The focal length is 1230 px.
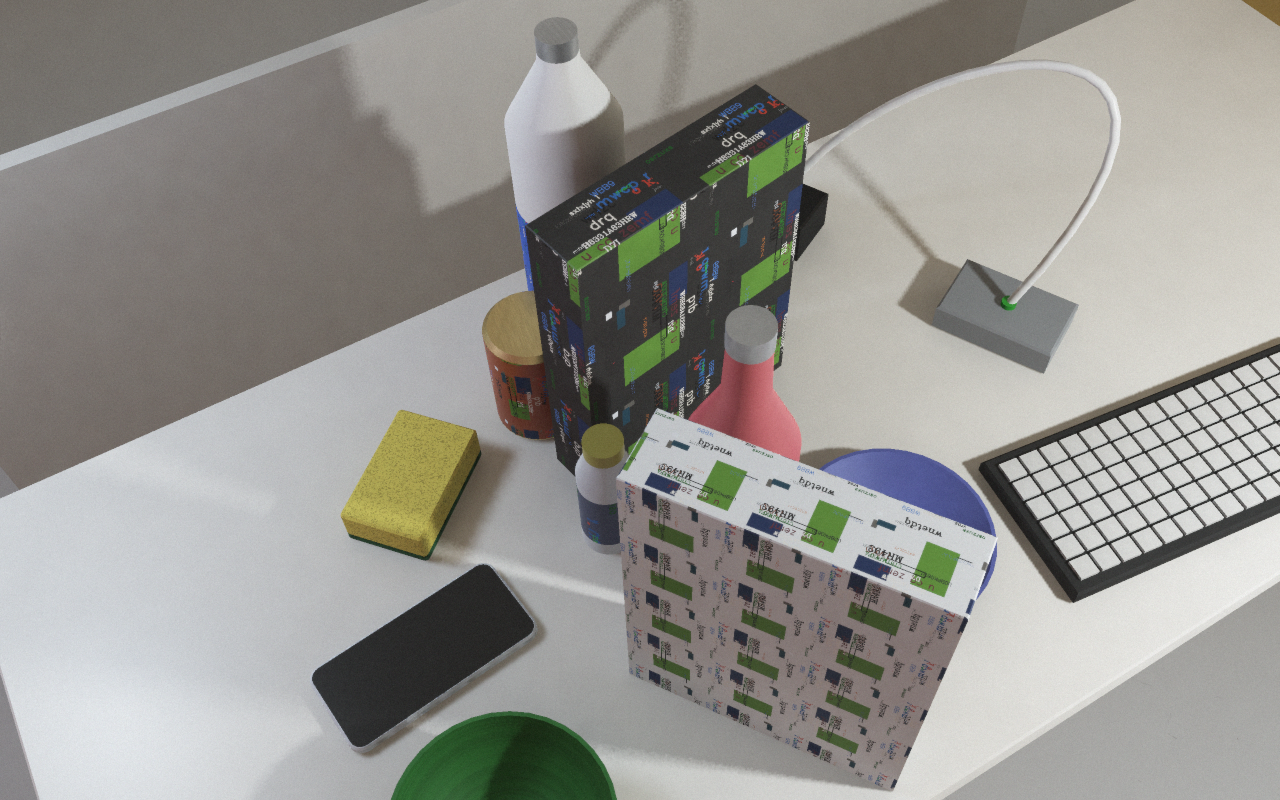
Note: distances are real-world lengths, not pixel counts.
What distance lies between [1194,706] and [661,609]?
1.02 m

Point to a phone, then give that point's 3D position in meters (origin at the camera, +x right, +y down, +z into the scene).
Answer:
(422, 657), at (-0.159, 0.188, 0.897)

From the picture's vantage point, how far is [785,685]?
78.6cm

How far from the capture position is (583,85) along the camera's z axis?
86.2cm

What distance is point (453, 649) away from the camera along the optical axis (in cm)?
90.0

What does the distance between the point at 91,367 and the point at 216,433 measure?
1.069 ft

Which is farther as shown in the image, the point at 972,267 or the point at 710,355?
the point at 972,267

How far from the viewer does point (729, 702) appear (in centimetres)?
84.9

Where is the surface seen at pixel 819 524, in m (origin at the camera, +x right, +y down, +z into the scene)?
(0.096, 0.067, 0.659)

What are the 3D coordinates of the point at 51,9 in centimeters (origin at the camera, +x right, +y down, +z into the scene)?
(-114.7, -76.1, 238.9)

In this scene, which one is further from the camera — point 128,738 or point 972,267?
point 972,267

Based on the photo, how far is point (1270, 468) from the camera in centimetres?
96.6

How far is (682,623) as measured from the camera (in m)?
0.79

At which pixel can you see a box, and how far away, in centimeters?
(790,594), 68.9 centimeters

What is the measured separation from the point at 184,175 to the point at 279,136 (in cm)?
9.6

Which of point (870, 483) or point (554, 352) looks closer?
point (554, 352)

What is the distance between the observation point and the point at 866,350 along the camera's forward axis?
3.495ft

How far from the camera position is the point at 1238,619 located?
1579 millimetres

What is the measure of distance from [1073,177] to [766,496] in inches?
26.66
